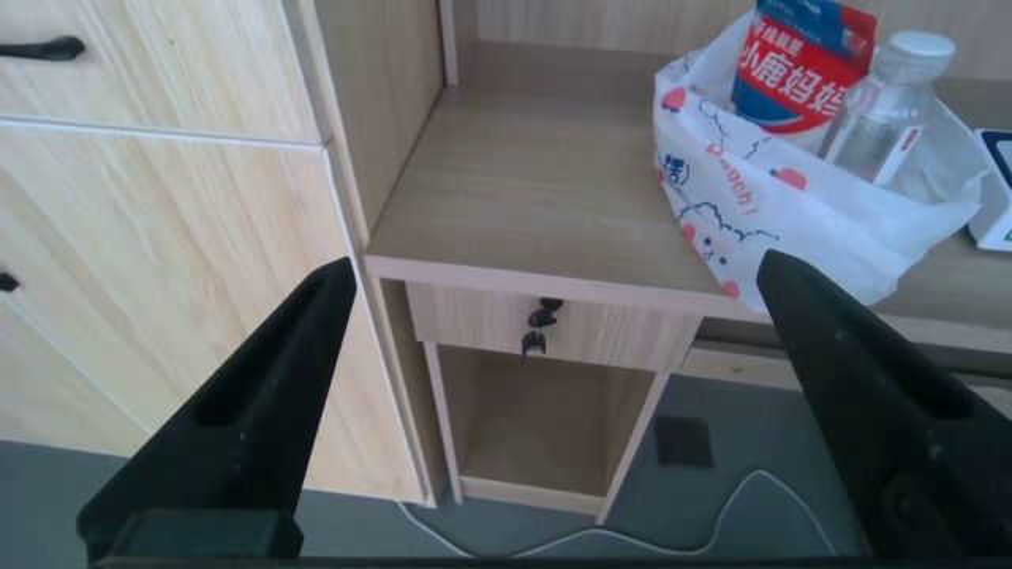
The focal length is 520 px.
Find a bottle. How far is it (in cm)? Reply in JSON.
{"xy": [887, 109], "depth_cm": 33.9}
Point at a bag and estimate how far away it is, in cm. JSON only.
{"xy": [761, 198], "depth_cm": 39.8}
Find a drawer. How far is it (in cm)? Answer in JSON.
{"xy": [623, 337], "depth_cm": 50.5}
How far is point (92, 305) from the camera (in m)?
0.566
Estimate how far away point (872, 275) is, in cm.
38.0
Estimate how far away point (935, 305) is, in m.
0.433
